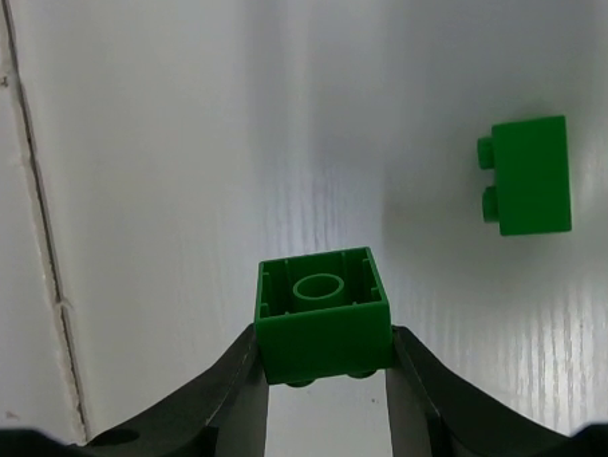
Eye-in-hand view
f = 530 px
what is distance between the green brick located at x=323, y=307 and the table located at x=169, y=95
12.3 centimetres
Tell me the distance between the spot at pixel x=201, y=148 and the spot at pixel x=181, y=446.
15.8 centimetres
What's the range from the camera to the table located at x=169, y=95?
21.2 centimetres
